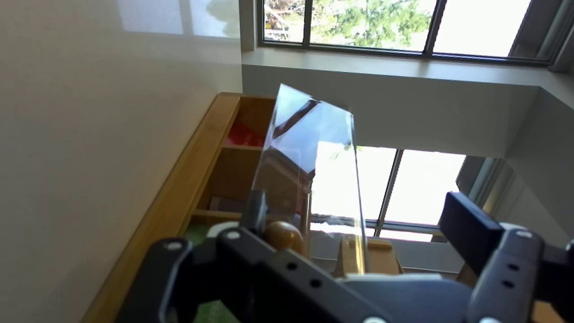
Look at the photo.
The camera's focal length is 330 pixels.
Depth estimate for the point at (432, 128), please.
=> about 224.4 centimeters
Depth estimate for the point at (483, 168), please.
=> about 278.1 centimeters
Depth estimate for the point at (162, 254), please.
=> about 10.2 centimeters
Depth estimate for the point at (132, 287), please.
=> about 8.9 centimeters
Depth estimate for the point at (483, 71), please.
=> about 216.2 centimeters
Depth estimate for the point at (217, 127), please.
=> about 24.2 centimeters
